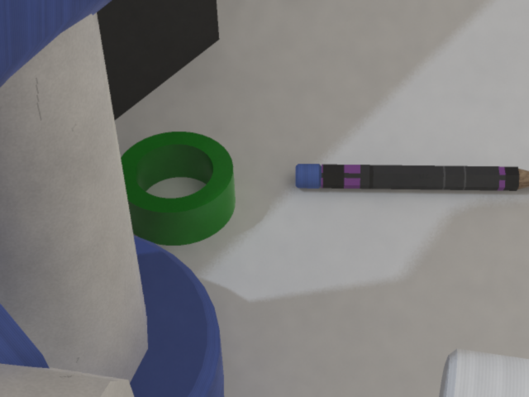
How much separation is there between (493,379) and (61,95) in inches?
4.87

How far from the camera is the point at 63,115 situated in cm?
26.7

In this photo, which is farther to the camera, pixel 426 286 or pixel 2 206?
pixel 426 286

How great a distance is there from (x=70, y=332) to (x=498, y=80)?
271 millimetres

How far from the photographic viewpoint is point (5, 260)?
287 mm

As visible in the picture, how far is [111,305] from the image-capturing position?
32.1cm

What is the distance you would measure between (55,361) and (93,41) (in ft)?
0.334

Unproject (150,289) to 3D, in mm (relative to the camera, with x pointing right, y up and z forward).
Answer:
(-40, -32, 378)

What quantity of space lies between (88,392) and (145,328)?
15.1 centimetres

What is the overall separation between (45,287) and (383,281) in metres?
0.164

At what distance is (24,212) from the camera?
278mm

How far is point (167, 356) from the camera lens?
357mm

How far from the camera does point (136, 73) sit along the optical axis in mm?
495

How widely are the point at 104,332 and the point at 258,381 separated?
8.4cm

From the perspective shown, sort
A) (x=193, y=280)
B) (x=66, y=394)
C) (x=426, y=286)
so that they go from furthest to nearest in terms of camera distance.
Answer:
(x=426, y=286)
(x=193, y=280)
(x=66, y=394)

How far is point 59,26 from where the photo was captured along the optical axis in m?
0.242

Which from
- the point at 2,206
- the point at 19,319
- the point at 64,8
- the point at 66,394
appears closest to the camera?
the point at 66,394

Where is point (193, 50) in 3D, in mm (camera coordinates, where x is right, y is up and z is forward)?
(-34, 71, 524)

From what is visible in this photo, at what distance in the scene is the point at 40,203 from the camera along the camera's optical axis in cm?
27.8

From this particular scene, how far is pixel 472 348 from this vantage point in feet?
1.310

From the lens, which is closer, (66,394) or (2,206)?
(66,394)

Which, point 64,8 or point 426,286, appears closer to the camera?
point 64,8

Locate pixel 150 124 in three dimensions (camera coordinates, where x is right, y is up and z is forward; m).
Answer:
(-0.052, 0.033, 0.494)
